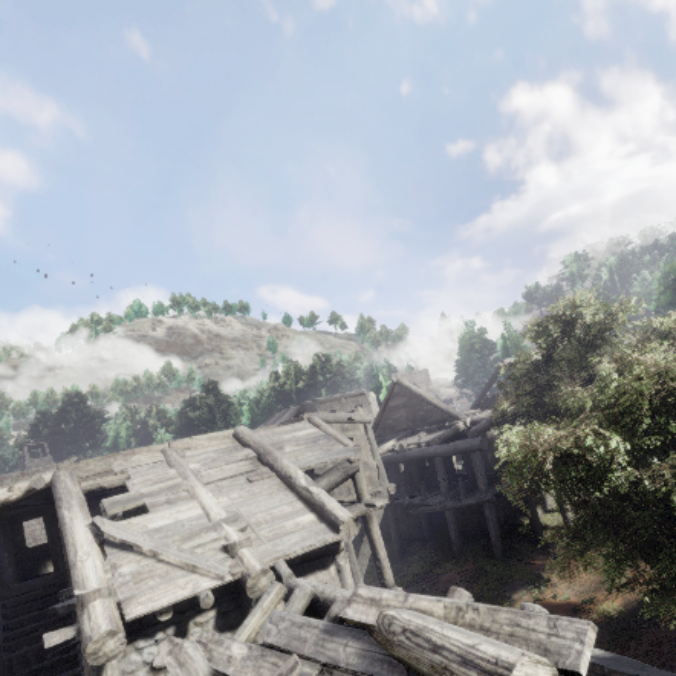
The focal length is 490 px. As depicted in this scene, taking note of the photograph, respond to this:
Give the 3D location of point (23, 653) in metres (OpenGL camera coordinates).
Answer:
(-9.44, -9.68, -14.95)

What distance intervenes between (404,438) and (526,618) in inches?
892

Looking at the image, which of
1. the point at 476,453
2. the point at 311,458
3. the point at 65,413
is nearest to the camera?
the point at 311,458

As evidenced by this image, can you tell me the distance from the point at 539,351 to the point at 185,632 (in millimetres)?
13840

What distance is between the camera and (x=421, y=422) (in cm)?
2583

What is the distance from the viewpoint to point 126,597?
27.8ft

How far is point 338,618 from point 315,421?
11.2m

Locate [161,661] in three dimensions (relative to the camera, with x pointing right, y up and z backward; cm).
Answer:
(-306, -570, -831)

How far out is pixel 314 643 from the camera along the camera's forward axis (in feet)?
15.1

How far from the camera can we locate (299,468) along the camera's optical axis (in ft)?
41.1

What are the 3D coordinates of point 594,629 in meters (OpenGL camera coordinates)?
(1.80, -2.05, -3.02)

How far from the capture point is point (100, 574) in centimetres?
902

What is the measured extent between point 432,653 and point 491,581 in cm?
1591

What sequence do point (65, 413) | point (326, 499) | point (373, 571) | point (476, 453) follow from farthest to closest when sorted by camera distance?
point (65, 413) → point (373, 571) → point (476, 453) → point (326, 499)

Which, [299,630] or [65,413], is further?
[65,413]

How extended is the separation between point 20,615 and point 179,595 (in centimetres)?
970

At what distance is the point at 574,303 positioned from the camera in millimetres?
17774

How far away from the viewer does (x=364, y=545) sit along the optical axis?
16066 millimetres

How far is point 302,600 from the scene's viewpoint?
5573 millimetres

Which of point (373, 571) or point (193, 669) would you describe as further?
point (373, 571)

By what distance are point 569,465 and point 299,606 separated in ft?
16.9

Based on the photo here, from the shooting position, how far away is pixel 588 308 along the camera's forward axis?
17.6 metres

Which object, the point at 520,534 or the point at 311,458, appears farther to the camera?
the point at 520,534
